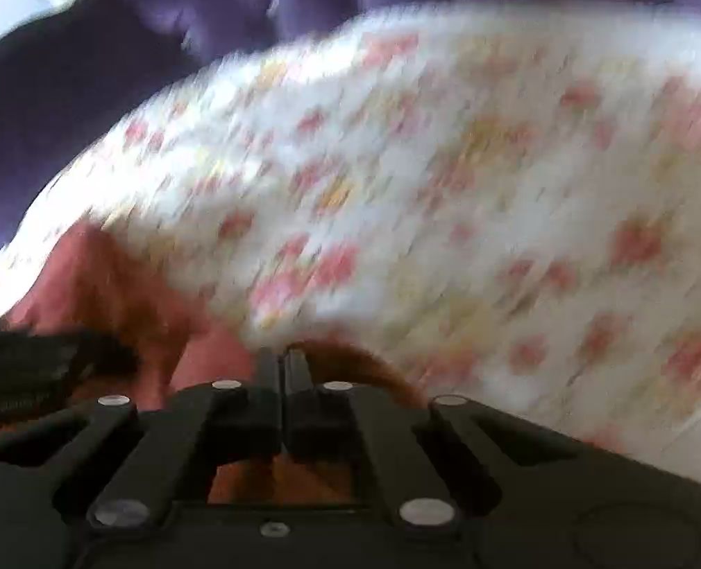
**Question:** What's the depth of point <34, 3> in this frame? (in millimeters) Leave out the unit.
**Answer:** 561

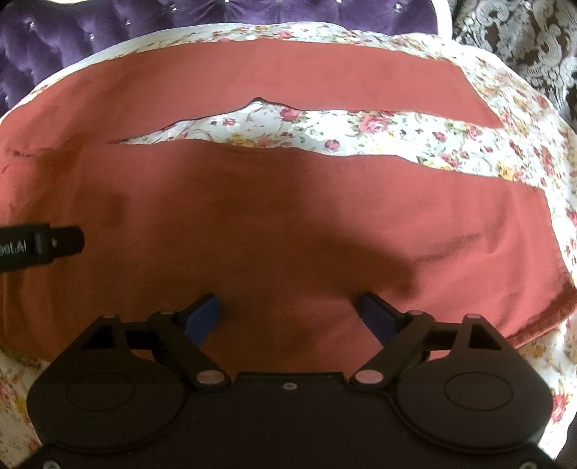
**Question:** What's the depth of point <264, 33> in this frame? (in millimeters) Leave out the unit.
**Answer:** 315

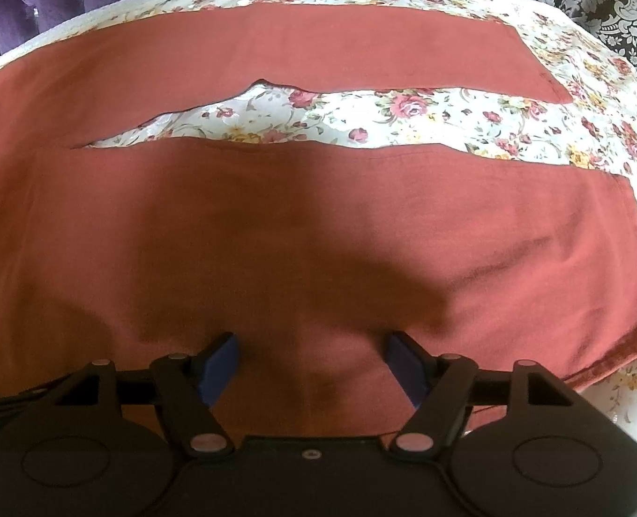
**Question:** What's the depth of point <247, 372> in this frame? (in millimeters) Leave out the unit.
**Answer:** 149

